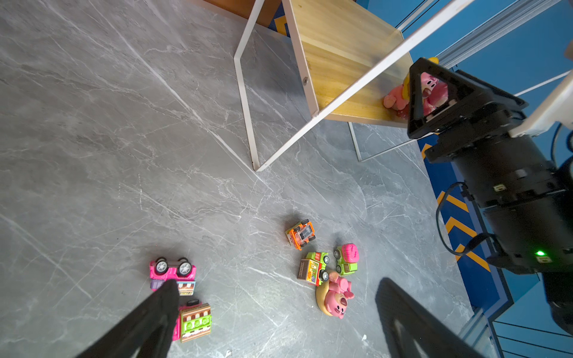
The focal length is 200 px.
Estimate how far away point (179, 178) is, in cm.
26.6
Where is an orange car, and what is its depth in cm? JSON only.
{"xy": [301, 233], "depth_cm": 30.8}
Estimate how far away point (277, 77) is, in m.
0.416
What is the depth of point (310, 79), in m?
0.201
